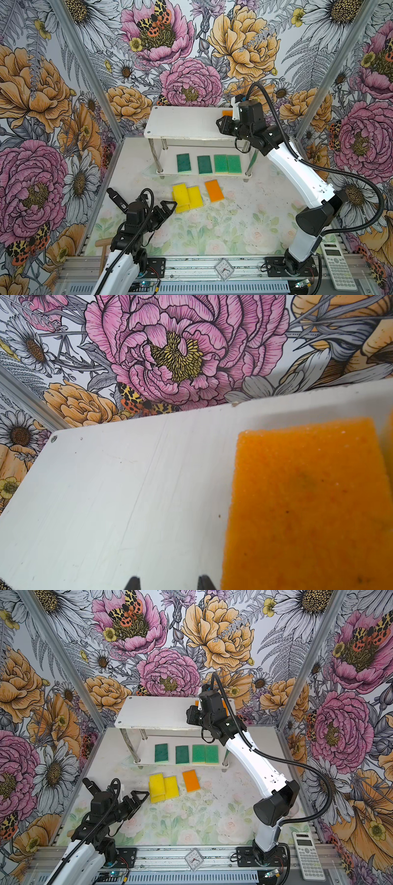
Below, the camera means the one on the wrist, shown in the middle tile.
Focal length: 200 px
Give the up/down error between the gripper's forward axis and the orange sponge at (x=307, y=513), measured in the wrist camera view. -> up: 3 centimeters
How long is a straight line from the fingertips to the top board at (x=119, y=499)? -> approx. 11 centimeters
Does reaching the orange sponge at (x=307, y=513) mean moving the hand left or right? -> right
